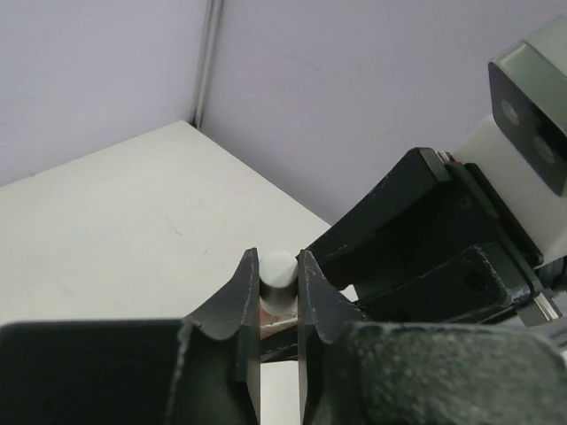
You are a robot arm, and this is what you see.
does the white cylindrical cap fall within 45 mm of gripper tips
yes

